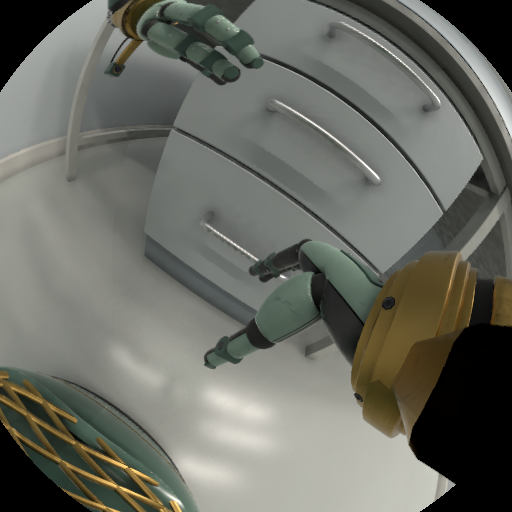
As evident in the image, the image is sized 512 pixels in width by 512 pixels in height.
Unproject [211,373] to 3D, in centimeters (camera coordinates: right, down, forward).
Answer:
(-9.9, 26.1, 34.1)

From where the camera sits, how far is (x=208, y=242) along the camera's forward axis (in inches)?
12.97

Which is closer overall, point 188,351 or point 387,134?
point 387,134

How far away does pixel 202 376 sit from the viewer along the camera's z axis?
32.6 centimetres

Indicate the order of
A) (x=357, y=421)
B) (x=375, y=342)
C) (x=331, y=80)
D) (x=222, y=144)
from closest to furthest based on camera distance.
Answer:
(x=375, y=342) → (x=331, y=80) → (x=222, y=144) → (x=357, y=421)

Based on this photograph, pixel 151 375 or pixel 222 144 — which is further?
pixel 151 375

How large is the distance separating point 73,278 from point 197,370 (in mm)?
367

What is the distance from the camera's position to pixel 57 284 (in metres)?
0.240

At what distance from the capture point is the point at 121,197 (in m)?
0.519

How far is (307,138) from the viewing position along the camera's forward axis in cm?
19.6

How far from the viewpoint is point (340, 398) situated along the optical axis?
435 millimetres

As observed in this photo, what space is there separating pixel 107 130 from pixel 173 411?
126.4 cm

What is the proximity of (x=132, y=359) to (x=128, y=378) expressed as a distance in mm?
43

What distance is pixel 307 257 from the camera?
97mm

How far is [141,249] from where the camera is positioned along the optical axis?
45.0 centimetres

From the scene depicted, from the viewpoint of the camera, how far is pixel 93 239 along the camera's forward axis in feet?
1.209

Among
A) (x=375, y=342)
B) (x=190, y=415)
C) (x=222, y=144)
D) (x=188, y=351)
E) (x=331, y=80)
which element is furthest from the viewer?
(x=188, y=351)

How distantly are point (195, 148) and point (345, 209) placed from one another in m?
0.242

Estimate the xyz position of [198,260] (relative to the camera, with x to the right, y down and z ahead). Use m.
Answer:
(-0.117, 0.009, 0.362)

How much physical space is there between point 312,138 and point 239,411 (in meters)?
0.519

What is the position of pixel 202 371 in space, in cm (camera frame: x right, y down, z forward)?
(-11.7, 25.3, 33.4)

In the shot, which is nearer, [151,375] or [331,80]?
[331,80]

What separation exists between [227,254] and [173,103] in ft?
4.486
